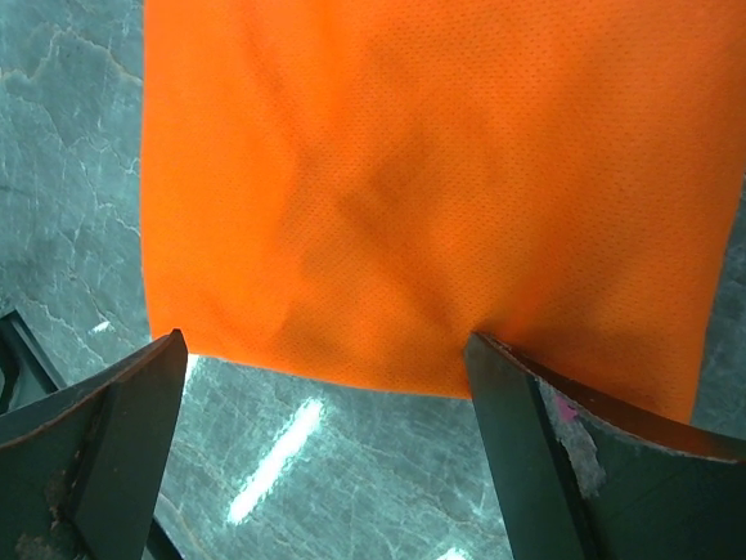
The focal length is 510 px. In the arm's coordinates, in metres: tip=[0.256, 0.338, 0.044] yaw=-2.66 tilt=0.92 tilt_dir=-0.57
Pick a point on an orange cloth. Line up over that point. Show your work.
Orange cloth: pixel (401, 158)
Spot straight below the gripper: (346, 339)
Offset right in the picture ≈ 0.022 m
Offset up in the picture ≈ 0.054 m
Picture right, in the arm's axes = (cos(yaw), sin(yaw)) = (cos(-2.66), sin(-2.66)) = (-0.886, -0.463)
Picture up, in the arm's axes = (-sin(yaw), cos(yaw)) = (0.463, -0.886)
Move = offset right × picture right + offset up × picture up = 0.022 × (-0.886, -0.463) + 0.054 × (0.463, -0.886) = (0.006, -0.058) m
Target = tip + move = (0.256, 0.338) + (0.006, -0.058) = (0.262, 0.280) m
Distance to move = √(0.006² + (-0.058)²) = 0.058 m
Lined up before moving (within 0.02 m)? 0.058 ≥ 0.02, so no
